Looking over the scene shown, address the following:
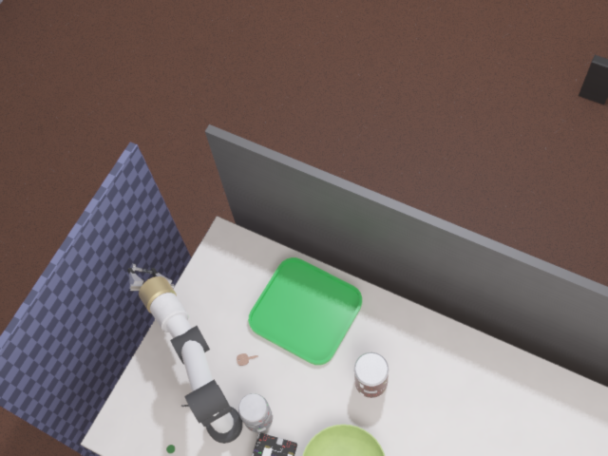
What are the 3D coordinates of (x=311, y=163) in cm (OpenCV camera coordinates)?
(2.5, -22.4, 294.3)

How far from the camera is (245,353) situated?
76.18 inches

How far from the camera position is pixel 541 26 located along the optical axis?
3.125m

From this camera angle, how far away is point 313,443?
5.924ft

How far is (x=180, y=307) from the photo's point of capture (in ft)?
6.015

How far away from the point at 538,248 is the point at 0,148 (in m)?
1.921

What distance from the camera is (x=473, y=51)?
10.162 feet

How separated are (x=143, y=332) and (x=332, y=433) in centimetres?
83.4

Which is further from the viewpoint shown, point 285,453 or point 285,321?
point 285,321

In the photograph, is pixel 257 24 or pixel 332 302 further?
pixel 257 24

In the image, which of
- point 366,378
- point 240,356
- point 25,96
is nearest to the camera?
point 366,378

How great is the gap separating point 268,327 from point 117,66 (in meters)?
1.604

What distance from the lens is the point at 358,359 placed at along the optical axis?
1.802 metres

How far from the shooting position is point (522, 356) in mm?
1891

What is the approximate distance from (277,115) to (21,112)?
0.954 meters

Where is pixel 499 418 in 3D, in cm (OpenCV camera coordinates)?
(42.5, 41.4, 183.7)

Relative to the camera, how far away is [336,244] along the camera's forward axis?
2.060 m
